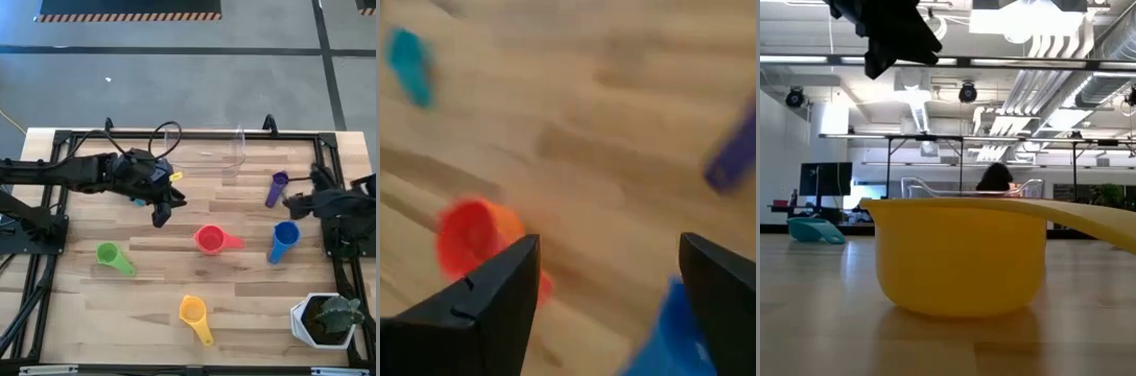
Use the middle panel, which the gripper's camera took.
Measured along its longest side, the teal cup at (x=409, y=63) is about 12 centimetres.
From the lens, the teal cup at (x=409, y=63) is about 48 centimetres away.
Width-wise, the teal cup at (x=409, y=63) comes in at 6 centimetres.
